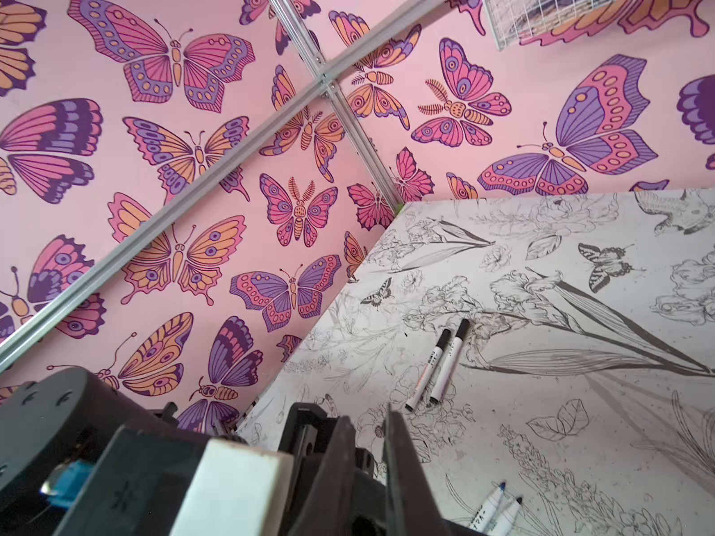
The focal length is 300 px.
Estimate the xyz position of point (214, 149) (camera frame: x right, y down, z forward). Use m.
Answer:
(-0.304, -0.237, 0.651)

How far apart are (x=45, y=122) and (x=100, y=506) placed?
687 millimetres

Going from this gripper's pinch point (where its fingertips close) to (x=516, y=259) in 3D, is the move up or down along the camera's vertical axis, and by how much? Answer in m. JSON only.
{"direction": "up", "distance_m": 0.063}

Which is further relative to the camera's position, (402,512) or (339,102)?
(339,102)

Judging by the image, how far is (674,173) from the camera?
441 mm

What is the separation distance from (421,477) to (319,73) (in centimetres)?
83.4

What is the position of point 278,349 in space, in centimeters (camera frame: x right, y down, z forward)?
(-20.2, 19.3, 78.7)

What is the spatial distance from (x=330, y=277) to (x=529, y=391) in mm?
567

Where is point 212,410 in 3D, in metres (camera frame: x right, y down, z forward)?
(-0.330, 0.305, 0.713)

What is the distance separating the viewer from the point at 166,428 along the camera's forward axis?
0.086 m

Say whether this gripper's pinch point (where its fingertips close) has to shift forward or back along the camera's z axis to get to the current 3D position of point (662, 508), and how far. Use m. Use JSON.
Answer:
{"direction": "forward", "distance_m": 0.167}

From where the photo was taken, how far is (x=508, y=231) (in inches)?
22.92

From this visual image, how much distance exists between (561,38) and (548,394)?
46.4 centimetres

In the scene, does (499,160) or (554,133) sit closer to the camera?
(554,133)

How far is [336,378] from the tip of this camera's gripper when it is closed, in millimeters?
524

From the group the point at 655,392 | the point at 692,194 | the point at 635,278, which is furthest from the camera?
the point at 692,194

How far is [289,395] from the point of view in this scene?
639 mm

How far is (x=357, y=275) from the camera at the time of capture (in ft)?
2.590

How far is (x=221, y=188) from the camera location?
2.188 ft

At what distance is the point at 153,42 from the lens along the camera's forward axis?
572 millimetres

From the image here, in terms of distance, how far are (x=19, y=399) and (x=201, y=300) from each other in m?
0.549

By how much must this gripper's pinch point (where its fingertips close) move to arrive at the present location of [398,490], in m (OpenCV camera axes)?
(0.007, -0.003, -0.029)

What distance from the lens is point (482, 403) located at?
0.407 meters

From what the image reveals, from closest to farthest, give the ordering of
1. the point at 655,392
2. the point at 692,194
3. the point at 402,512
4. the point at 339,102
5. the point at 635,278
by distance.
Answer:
the point at 402,512, the point at 655,392, the point at 635,278, the point at 692,194, the point at 339,102

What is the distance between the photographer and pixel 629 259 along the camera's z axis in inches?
16.34

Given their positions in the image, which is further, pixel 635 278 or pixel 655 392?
pixel 635 278

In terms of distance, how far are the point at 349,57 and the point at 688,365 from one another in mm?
738
